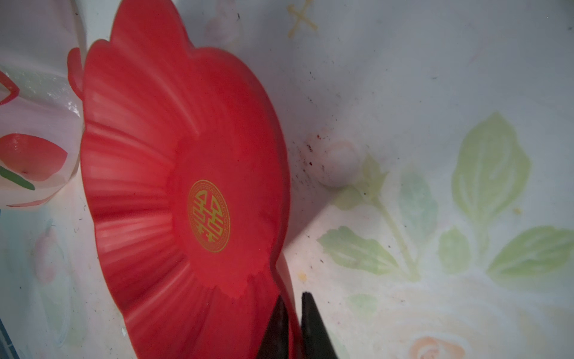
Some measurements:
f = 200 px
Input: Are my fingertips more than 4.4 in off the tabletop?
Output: No.
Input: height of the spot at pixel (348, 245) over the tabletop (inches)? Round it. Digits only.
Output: 0
